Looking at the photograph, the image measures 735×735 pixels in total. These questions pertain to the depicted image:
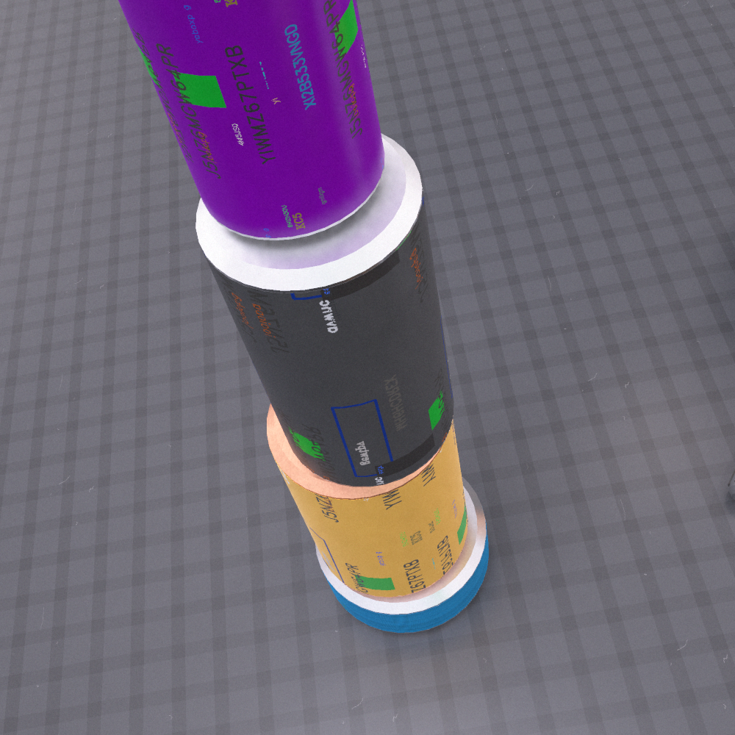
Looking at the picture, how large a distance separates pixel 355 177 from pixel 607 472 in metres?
0.301

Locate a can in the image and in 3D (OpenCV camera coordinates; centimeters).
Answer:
(346, 331), at (-0.6, -1.0, 26.3)

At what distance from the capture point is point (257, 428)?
0.540 meters

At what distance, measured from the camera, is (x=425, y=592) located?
431 millimetres

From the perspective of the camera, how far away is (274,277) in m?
0.247

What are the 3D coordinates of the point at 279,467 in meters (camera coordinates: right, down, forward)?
(-0.034, 0.039, 0.360)

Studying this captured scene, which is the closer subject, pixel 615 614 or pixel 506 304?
pixel 615 614

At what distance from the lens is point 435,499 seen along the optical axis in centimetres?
37.2

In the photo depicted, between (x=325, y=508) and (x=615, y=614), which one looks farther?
(x=615, y=614)

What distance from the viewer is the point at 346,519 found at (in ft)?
1.186

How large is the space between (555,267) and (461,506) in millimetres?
217

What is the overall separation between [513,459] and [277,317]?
0.899ft

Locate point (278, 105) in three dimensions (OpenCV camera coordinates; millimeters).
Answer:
(-20, -60, 211)

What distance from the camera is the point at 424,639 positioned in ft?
1.490

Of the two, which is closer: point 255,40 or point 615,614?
point 255,40

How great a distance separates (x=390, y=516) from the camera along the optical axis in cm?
36.1

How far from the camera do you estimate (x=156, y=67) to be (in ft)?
0.690

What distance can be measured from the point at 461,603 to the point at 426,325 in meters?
0.207
